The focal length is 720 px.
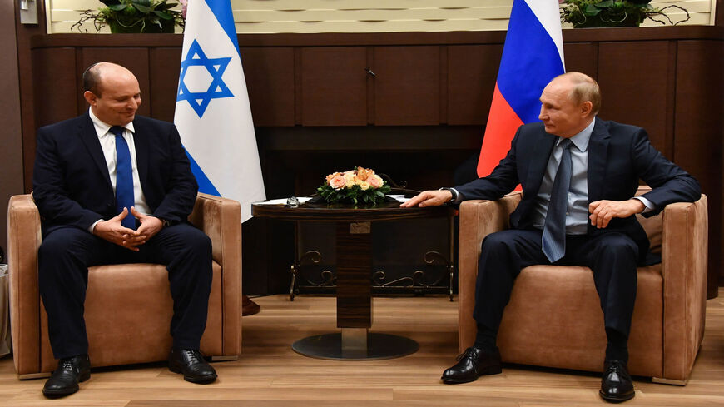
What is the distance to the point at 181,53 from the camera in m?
3.88

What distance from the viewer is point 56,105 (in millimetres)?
3896

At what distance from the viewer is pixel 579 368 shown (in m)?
2.63

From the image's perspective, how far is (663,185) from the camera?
104 inches

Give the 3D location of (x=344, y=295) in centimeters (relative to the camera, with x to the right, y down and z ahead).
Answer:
(-7, 37, 291)

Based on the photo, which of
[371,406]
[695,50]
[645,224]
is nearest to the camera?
[371,406]

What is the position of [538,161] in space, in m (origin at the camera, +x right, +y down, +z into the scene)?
(0.69, -0.16, 2.80)

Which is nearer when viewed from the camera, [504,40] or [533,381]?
[533,381]

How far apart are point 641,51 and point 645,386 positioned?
1970 mm

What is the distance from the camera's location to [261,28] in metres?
4.27

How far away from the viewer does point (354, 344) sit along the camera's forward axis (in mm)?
2982

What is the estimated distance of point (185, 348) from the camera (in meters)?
2.65

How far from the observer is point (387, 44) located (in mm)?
3857

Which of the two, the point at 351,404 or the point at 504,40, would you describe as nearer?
the point at 351,404

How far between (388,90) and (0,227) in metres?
2.48

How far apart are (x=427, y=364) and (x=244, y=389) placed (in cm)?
73

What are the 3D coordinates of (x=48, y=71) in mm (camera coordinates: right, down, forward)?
(-1689, -713, 3881)

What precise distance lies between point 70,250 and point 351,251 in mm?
1049

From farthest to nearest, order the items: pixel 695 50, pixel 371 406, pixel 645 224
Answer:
pixel 695 50 → pixel 645 224 → pixel 371 406

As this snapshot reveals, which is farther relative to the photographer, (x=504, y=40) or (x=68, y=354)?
(x=504, y=40)

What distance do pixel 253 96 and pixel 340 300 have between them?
1.49m

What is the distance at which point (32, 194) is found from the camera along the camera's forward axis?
2742 mm

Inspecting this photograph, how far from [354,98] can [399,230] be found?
0.83m
